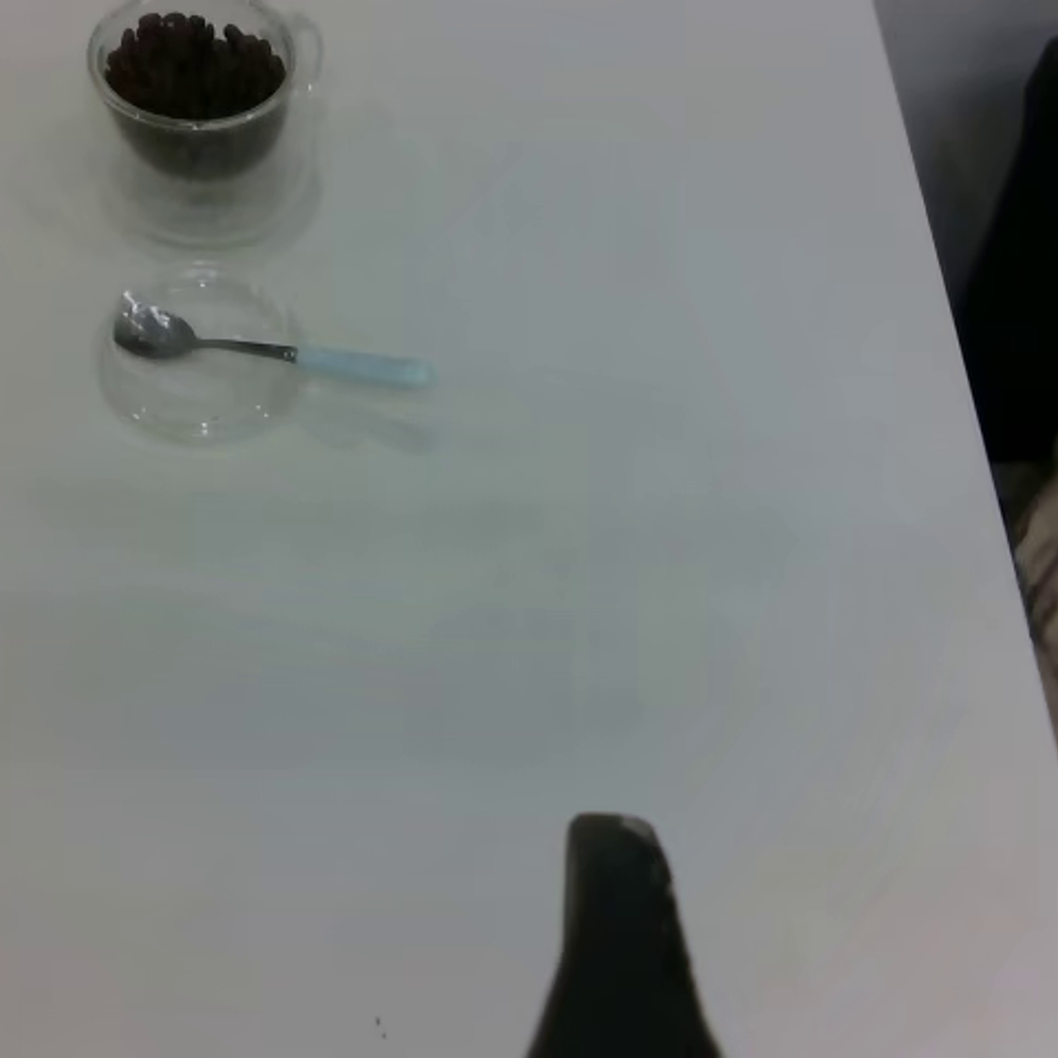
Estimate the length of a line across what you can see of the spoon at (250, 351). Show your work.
True size ≈ 12.5 cm
Endpoints: (115, 319), (402, 387)
Size in pixels = sqrt((402 - 115)^2 + (387 - 319)^2) = 295 px
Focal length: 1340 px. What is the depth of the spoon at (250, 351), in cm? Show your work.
Depth = focal length * true size / size in pixels = 1340 * 12.5 / 295 = 56.8 cm
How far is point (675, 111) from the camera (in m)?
0.650
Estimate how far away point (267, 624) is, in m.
0.502
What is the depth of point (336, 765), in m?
0.475
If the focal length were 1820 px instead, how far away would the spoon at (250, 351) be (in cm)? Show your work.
Depth = focal length * true size / size in pixels = 1820 * 12.5 / 295 = 77.1 cm
